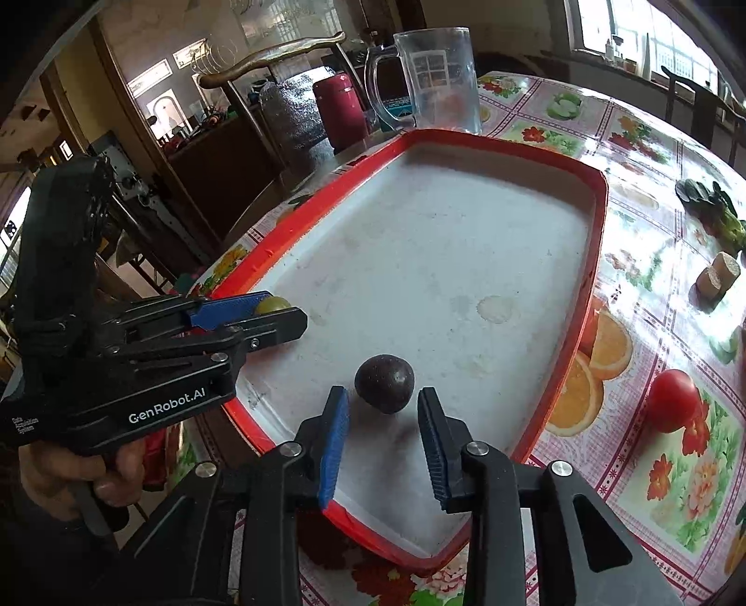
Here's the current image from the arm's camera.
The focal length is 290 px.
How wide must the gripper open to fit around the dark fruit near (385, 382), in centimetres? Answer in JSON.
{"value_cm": 2.6}

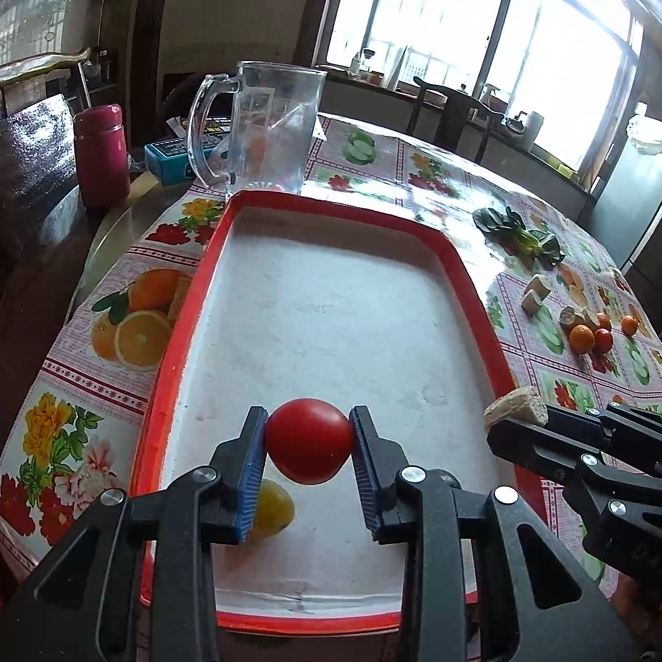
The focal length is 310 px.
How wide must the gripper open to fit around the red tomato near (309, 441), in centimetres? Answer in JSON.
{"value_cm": 3.1}

